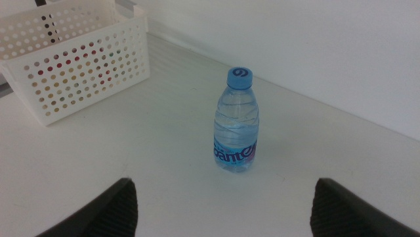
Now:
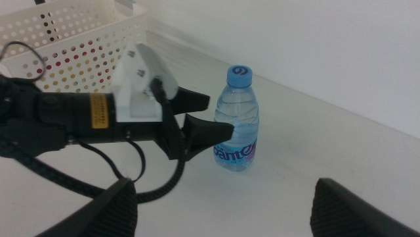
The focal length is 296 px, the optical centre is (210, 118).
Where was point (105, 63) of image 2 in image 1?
[106, 65]
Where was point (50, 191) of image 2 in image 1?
[51, 192]
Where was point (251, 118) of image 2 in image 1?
[251, 120]
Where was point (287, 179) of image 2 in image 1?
[287, 180]
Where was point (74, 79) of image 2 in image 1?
[75, 81]
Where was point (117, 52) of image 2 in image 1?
[117, 53]
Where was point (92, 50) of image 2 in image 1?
[93, 51]
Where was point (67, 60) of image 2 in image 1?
[68, 61]
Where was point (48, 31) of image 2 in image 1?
[49, 33]
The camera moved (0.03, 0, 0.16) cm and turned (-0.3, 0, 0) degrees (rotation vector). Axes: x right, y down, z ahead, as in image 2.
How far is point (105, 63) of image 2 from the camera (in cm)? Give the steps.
In image 1: (106, 65)
Lens distortion: small
With the camera's turn undone = (106, 65) rotated by (0.3, 0, 0) degrees = (106, 63)
Shift in x = 106 - 105 = 1 px, too small to triangulate
Depth by eye ~ 54.1 cm
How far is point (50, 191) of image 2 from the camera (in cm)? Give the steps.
In image 1: (51, 192)
Lens distortion: small
With the camera's turn undone = (51, 192) rotated by (0.3, 0, 0) degrees = (51, 190)
Shift in x = 51 - 50 = 1 px, too small to triangulate
Depth by eye ~ 43.6 cm
